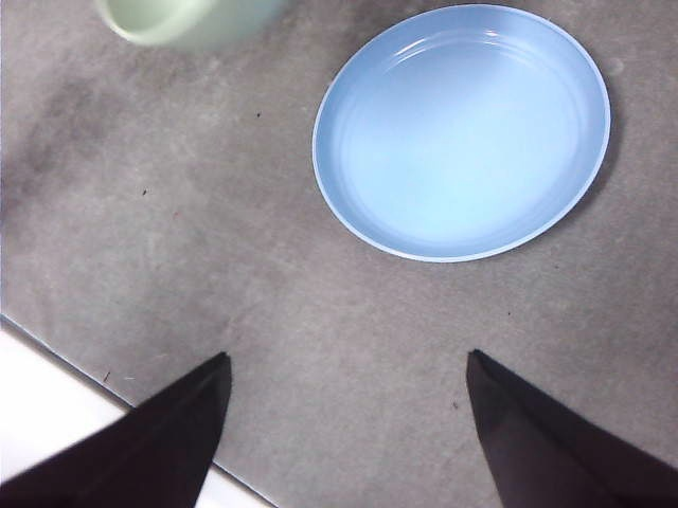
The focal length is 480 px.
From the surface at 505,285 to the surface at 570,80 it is 0.15m.
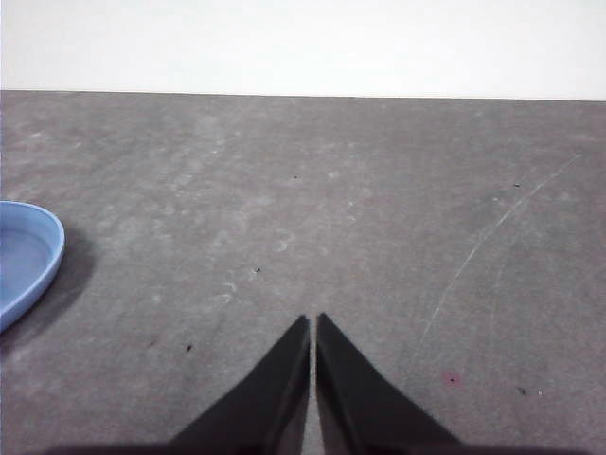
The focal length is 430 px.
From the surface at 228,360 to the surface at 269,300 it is 0.06m.
